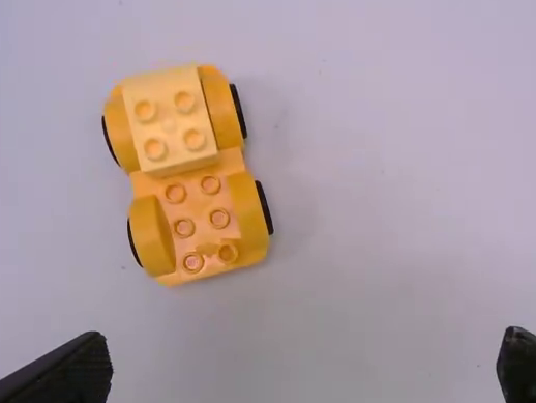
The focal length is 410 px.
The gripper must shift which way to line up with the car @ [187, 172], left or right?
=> Left.
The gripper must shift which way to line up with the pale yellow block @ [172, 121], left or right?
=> Left.
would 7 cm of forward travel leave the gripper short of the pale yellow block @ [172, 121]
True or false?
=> True.
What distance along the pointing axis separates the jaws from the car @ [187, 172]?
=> 3.9 in.
